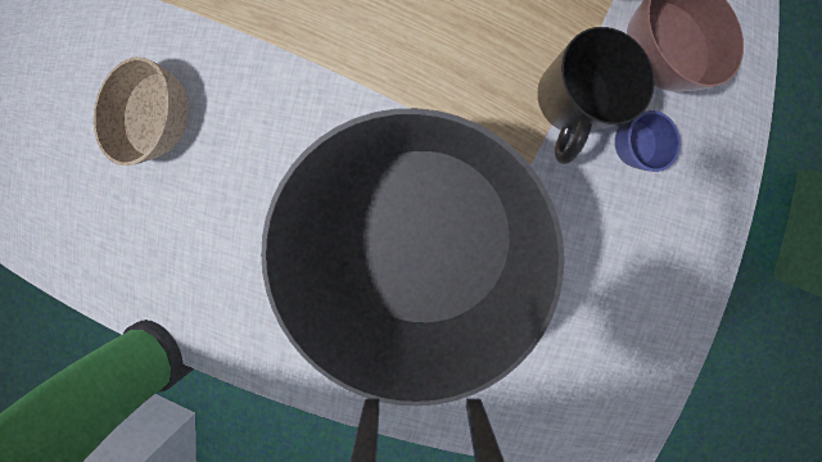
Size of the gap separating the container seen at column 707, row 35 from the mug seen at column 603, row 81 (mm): 32
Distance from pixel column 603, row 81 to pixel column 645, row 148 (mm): 74
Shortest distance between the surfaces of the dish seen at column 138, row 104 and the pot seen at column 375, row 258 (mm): 168
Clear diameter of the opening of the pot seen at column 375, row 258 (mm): 194
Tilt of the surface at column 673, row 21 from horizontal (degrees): 0
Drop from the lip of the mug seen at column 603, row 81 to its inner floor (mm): 93
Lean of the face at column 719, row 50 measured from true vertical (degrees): 6
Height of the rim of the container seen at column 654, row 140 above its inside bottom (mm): 39
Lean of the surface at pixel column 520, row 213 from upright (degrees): 14
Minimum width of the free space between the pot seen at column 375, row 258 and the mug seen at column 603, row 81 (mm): 36
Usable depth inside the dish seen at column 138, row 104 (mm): 41
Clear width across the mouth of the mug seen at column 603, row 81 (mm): 69
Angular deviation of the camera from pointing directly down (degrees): 10
